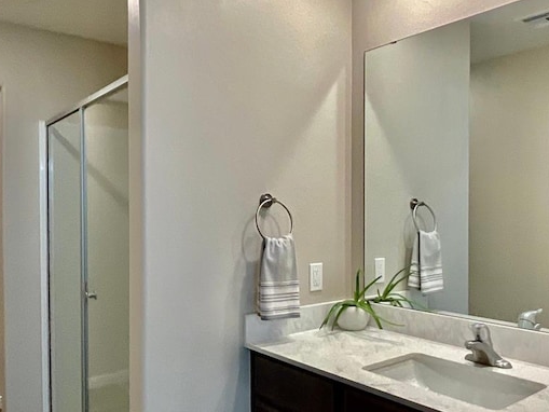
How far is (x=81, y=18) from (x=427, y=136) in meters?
1.93

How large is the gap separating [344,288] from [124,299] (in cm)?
96

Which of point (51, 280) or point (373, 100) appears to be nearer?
point (373, 100)

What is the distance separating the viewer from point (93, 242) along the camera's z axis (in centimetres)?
247

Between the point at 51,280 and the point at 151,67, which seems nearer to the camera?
the point at 151,67

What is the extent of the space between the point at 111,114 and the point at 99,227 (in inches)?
21.0

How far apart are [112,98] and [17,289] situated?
132 centimetres

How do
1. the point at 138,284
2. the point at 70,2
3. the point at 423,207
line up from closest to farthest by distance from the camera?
the point at 138,284 < the point at 423,207 < the point at 70,2

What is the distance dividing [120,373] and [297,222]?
3.43 feet

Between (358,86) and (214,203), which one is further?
(358,86)

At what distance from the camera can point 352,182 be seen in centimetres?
223

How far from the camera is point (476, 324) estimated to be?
5.68 feet

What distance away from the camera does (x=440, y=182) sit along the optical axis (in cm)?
204

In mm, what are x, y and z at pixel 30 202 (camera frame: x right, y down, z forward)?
(-1368, -20, 2868)

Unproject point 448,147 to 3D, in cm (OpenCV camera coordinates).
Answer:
(69, -23, 202)

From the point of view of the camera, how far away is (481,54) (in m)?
1.86

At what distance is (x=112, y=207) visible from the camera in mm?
2305

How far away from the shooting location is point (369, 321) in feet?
7.03

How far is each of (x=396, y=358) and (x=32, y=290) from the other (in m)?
2.13

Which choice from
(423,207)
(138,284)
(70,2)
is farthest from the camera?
(70,2)

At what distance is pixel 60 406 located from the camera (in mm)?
2824

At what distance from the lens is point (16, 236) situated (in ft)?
9.27

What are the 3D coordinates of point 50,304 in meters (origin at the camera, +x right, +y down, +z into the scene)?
(-1.29, 0.57, 2.91)
